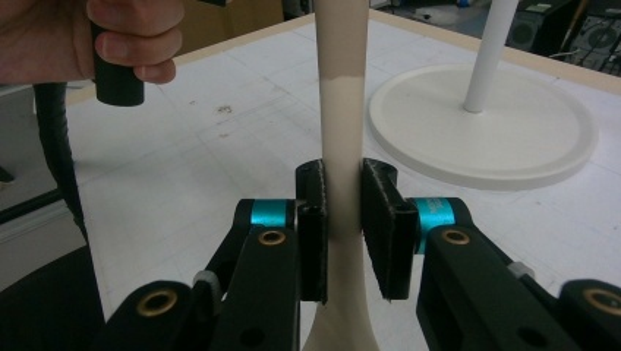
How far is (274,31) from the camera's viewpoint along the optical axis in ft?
1.915

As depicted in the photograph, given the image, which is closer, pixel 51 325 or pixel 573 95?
pixel 51 325

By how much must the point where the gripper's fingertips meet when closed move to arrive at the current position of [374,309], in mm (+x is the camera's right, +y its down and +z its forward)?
(30, 76, 82)

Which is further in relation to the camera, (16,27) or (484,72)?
(484,72)

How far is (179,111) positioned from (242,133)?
107 mm

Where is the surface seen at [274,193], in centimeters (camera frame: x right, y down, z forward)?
(-3.1, 1.6, 27.6)

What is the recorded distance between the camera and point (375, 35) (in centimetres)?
52.2

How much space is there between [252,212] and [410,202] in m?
0.041

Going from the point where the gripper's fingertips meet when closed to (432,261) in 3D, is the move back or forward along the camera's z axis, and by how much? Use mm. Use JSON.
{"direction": "back", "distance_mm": 46}

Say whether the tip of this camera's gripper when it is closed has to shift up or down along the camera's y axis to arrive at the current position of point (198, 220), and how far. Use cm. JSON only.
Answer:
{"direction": "down", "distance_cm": 3.1}

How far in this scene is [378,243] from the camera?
82 mm

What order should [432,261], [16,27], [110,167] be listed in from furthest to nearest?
[110,167]
[16,27]
[432,261]

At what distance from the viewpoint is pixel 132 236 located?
0.835 feet

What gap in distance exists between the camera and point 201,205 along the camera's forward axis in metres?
0.273

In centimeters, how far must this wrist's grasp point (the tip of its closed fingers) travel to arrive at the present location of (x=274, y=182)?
17.8

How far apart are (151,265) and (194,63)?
1.226 feet

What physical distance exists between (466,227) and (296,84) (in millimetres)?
374

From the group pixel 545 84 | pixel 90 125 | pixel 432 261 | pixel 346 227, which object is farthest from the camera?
pixel 90 125

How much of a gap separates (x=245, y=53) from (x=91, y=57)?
13.76 inches

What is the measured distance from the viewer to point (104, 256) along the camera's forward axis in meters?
0.243

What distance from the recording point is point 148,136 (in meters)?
0.361

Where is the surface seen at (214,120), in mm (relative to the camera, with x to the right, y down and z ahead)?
(-112, -64, 372)

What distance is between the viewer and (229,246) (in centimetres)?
7.4

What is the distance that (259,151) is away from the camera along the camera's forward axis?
0.322 meters

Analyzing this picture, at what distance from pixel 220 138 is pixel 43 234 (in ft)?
4.090

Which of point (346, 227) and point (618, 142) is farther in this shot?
point (618, 142)

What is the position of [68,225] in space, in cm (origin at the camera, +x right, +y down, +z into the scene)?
(-91.5, 19.3, 119.4)
